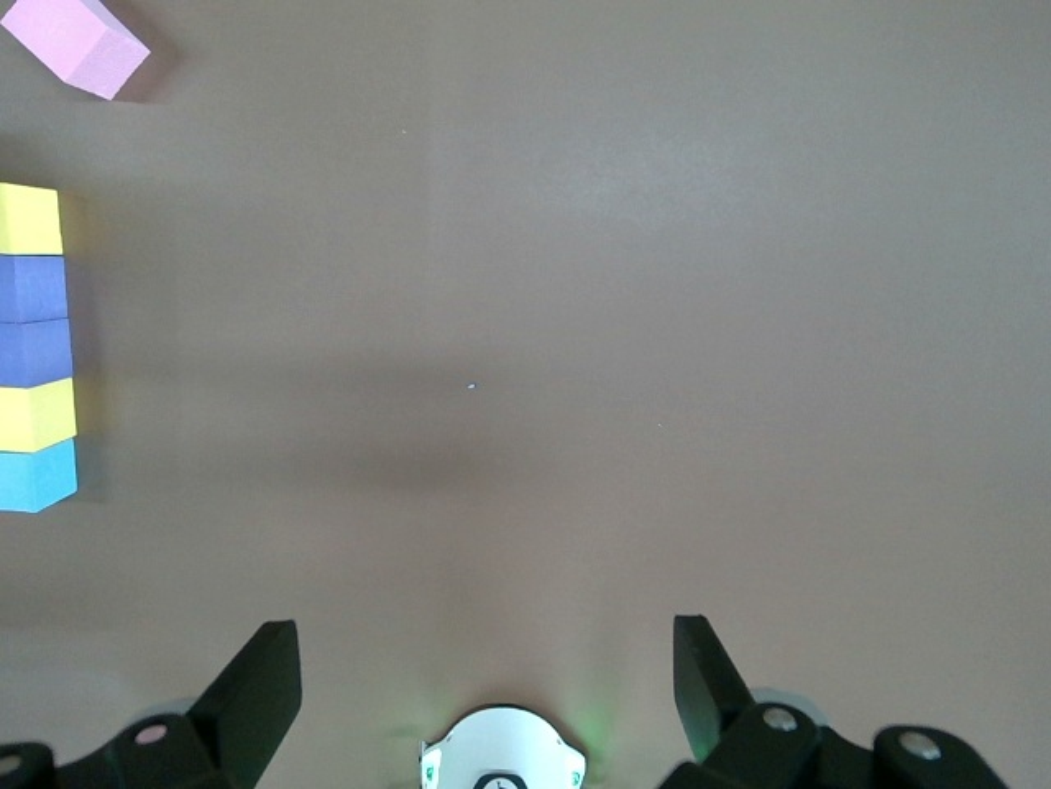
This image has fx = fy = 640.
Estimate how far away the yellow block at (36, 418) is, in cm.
62.9
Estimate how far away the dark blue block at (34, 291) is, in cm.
58.0
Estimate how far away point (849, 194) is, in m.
0.597
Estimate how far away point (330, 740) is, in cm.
73.5
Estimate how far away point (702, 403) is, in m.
0.644
